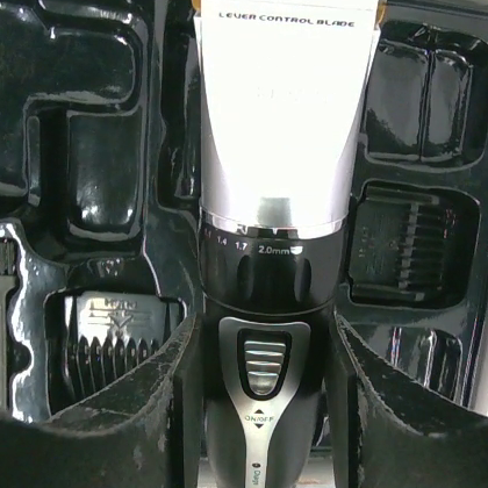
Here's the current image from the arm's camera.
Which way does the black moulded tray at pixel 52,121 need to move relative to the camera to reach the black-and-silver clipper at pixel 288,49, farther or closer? closer
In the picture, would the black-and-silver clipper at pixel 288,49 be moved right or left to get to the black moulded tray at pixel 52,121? left
